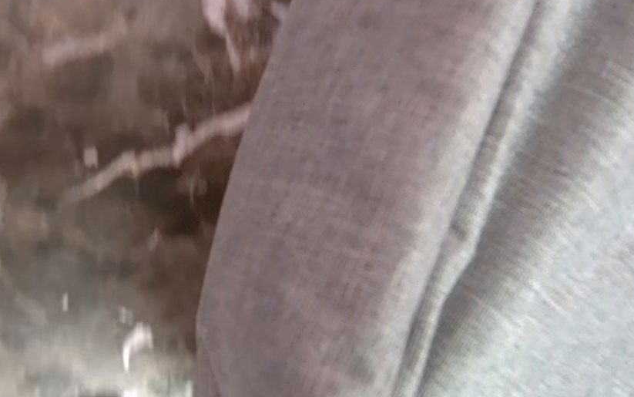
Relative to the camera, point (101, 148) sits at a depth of 149 millimetres.
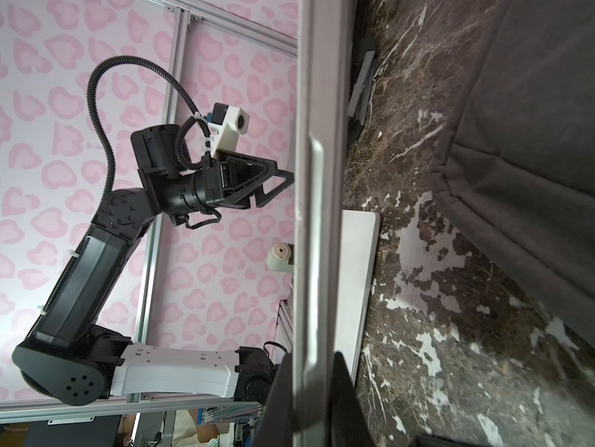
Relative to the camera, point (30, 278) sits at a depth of 668 millimetres.
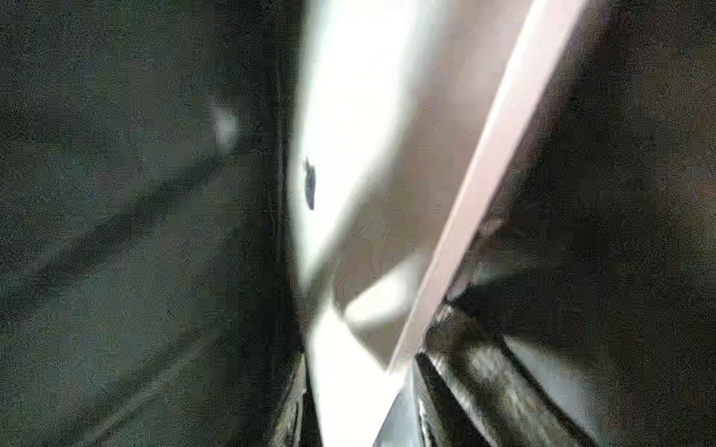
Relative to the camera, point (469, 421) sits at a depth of 65 millimetres.
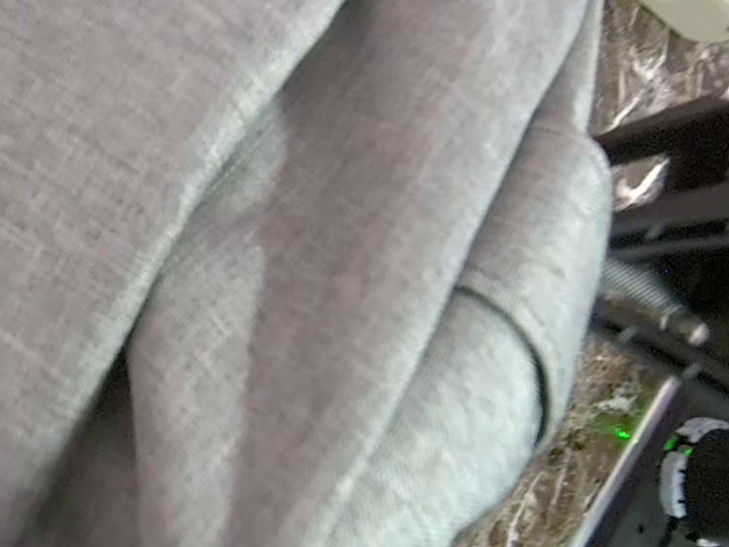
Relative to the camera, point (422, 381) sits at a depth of 93 millimetres.
